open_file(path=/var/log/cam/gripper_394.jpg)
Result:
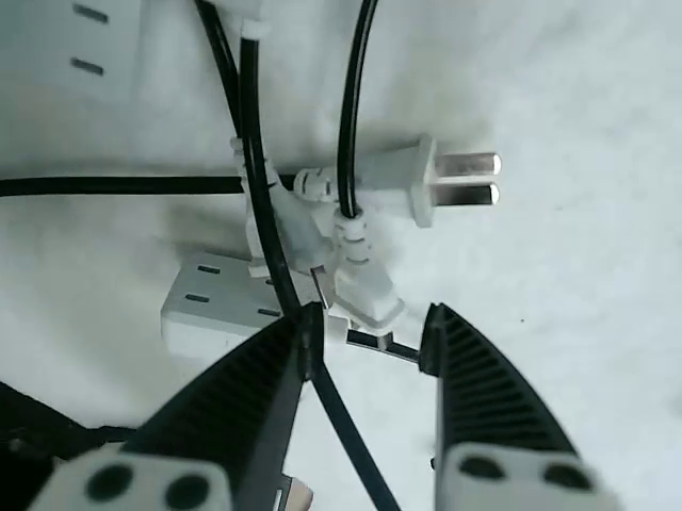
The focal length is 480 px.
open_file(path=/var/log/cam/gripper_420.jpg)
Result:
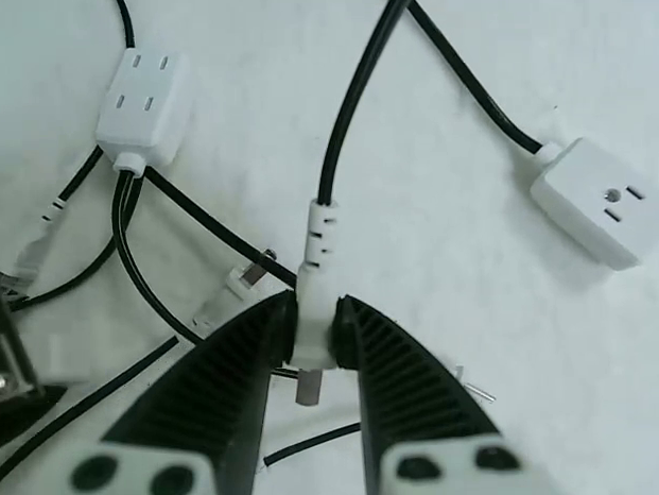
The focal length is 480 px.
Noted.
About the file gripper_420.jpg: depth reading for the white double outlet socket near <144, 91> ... 198 mm
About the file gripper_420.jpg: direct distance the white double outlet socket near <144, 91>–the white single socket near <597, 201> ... 183 mm
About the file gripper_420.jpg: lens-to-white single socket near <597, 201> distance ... 178 mm
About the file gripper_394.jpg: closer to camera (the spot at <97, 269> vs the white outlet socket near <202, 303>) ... the white outlet socket near <202, 303>
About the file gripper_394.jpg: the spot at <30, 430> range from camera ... 226 mm
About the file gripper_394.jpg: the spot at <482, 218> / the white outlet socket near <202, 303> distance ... 86 mm
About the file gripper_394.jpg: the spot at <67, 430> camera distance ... 232 mm
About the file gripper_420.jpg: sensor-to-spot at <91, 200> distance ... 216 mm
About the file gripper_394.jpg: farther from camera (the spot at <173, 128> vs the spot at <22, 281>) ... the spot at <22, 281>
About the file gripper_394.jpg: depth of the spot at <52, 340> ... 199 mm
